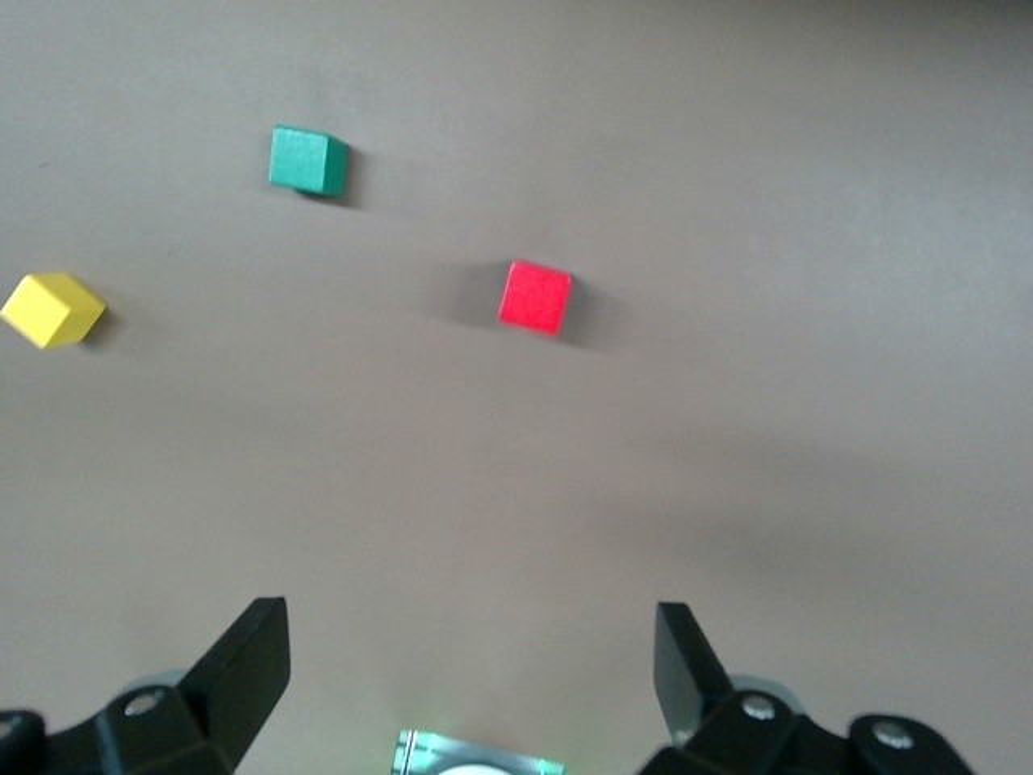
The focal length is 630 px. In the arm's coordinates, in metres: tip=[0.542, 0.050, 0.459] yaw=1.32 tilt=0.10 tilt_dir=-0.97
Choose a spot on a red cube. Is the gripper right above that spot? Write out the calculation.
Red cube: at (533, 297)
Where the gripper would land: (536, 361)
Gap right in the picture ≈ 0.001 m
Gap up in the picture ≈ 0.065 m
Picture right, in the arm's axes = (cos(yaw), sin(yaw)) = (cos(1.32), sin(1.32)) = (0.248, 0.969)
Picture up, in the arm's axes = (-sin(yaw), cos(yaw)) = (-0.969, 0.248)
Move = gap right · picture right + gap up · picture up = 0.001 · (0.248, 0.969) + 0.065 · (-0.969, 0.248) = (-0.063, 0.017) m
Target = tip + move = (0.542, 0.050) + (-0.063, 0.017) = (0.479, 0.067) m
Distance to move = √((-0.063)² + 0.017²) = 0.065 m
Lined up (within 0.02 m)? 0.065 ≥ 0.02, so no
